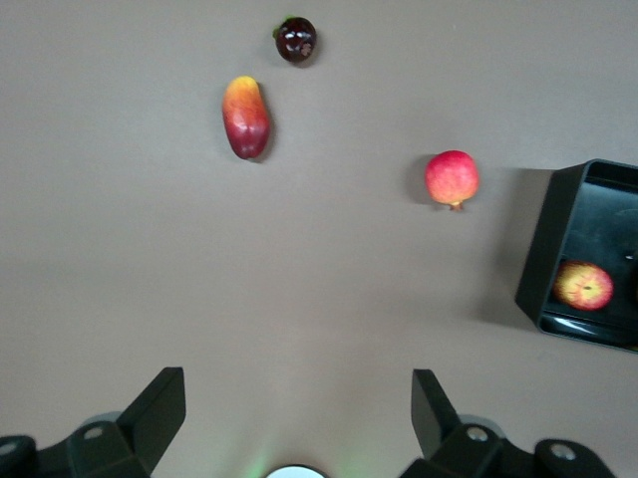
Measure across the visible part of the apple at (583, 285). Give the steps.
Actual size ≈ 6.8 cm
Endpoints: (577, 308), (591, 263)
Size in pixels = √((591 − 577)² + (308 − 263)²) = 47 px
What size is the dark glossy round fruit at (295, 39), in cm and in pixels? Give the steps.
Actual size ≈ 5.9 cm
Endpoints: (281, 54), (311, 24)
Size in pixels = √((311 − 281)² + (54 − 24)²) = 42 px
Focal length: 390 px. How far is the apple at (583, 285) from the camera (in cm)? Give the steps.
Distance from the camera = focal length × actual size ÷ size in pixels = 390 × 6.8 ÷ 47 = 56.4 cm
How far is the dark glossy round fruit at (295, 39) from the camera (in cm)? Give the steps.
Distance from the camera = focal length × actual size ÷ size in pixels = 390 × 5.9 ÷ 42 = 54.8 cm
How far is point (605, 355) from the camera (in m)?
0.628
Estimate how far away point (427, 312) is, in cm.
64.2
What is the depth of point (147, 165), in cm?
64.4
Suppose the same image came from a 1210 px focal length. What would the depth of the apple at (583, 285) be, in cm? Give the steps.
Distance from the camera = focal length × actual size ÷ size in pixels = 1210 × 6.8 ÷ 47 = 175.1 cm
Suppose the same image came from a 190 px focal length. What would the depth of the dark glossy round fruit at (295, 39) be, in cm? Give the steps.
Distance from the camera = focal length × actual size ÷ size in pixels = 190 × 5.9 ÷ 42 = 26.7 cm
